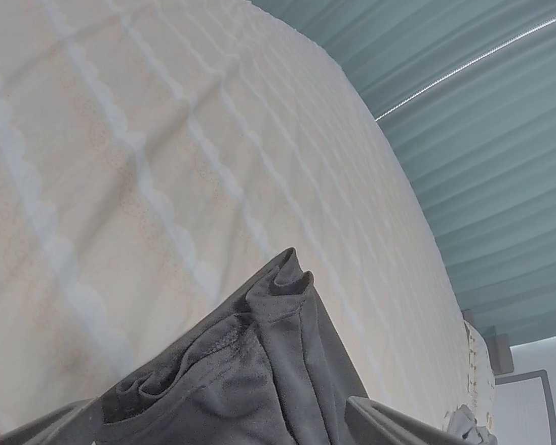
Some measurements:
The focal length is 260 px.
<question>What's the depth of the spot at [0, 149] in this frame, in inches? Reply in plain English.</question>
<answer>From the lens, the spot at [0, 149] is about 3.8 in away.</answer>
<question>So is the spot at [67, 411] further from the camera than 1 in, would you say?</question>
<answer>yep</answer>
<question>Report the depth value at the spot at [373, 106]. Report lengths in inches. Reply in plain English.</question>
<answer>In this image, the depth of the spot at [373, 106] is roughly 60.3 in.</answer>
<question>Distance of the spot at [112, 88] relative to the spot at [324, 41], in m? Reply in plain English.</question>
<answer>From the spot at [324, 41] to the spot at [112, 88] it is 1.737 m.</answer>
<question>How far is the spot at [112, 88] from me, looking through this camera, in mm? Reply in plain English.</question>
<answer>The depth of the spot at [112, 88] is 175 mm.</answer>
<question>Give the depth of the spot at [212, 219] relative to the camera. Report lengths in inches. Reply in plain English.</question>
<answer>The spot at [212, 219] sits 7.8 in from the camera.</answer>
